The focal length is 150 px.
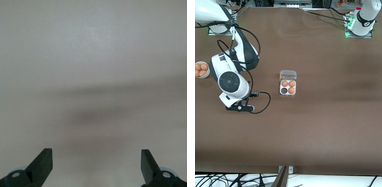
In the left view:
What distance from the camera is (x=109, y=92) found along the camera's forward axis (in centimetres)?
52.9

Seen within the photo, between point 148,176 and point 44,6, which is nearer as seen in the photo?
point 148,176

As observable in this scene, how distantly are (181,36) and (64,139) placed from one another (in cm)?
55.0

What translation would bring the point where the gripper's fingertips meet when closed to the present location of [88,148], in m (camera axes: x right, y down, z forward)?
(-0.022, 0.147, 0.414)

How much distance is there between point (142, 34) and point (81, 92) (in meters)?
0.285

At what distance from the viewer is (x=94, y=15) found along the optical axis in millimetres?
476

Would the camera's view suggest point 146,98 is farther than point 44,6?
Yes

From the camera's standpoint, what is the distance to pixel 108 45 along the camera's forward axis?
494 millimetres

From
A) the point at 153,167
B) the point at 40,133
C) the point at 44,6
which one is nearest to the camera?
the point at 153,167

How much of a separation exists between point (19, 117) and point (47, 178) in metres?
0.269

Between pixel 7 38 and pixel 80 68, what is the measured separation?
246 millimetres

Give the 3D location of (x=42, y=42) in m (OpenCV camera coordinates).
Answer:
(-0.161, -0.164, 0.498)

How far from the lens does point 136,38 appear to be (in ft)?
1.599

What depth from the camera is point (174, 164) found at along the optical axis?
1.928 ft

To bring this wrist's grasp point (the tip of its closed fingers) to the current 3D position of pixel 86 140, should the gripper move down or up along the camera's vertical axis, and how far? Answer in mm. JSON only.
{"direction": "down", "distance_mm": 114}

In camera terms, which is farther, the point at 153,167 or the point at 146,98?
the point at 146,98

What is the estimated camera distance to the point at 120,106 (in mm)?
539

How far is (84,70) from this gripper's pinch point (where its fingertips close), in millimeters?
379

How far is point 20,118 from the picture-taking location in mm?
556

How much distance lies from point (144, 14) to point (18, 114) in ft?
1.779

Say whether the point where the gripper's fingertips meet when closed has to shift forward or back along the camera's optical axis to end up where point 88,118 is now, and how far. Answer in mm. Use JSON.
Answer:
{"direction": "forward", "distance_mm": 387}

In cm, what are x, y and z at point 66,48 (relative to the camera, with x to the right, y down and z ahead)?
(-8.7, -14.7, 50.0)

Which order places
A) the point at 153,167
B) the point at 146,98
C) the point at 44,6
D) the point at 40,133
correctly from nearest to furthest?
the point at 153,167 < the point at 44,6 < the point at 146,98 < the point at 40,133

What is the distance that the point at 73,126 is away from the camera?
0.559 meters

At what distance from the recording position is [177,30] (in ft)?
1.569

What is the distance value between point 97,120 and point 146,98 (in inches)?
7.72

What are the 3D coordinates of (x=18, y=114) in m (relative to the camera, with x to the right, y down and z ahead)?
(-0.264, 0.075, 0.553)
